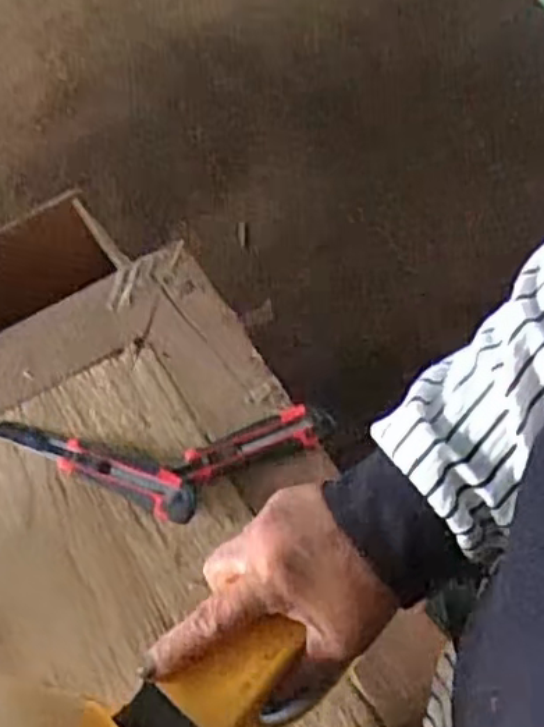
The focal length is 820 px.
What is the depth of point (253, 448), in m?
0.764
